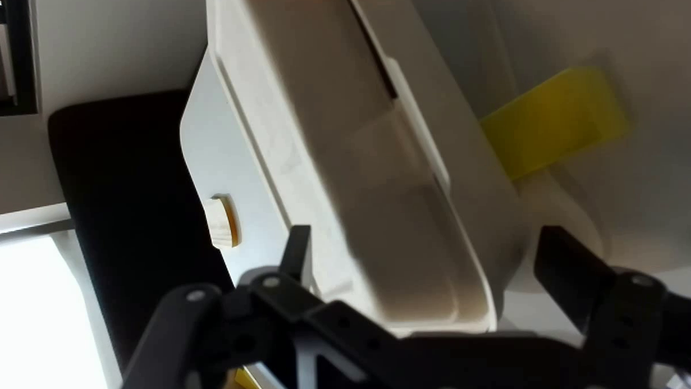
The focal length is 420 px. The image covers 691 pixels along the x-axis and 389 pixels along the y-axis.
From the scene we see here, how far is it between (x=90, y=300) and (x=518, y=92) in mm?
1229

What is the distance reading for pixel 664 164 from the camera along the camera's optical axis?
167 mm

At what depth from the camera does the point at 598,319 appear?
9.3 cm

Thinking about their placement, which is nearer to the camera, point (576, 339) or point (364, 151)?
point (364, 151)

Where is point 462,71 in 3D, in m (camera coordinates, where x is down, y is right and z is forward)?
(-0.066, 0.063, 0.226)

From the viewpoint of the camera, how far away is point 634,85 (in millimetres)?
169

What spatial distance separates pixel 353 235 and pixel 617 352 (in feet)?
0.288

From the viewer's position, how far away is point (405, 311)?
14.8cm

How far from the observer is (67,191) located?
3.358 feet

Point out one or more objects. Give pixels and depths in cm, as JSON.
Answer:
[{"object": "pack", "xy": [368, 164], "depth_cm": 15.6}, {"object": "yellow block", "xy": [557, 118], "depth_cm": 16.6}]

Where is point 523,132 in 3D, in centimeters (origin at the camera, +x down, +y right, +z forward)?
(-2.6, 7.4, 17.6)

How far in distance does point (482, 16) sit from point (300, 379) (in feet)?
0.626

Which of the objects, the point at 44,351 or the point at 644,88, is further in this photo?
the point at 44,351

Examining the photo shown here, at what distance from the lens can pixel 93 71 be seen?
1005 millimetres

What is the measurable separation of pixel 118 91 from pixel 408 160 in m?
1.171

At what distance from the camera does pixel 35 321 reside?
1.089 m

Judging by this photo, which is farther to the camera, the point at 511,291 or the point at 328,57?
the point at 511,291

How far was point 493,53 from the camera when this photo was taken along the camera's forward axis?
0.211m
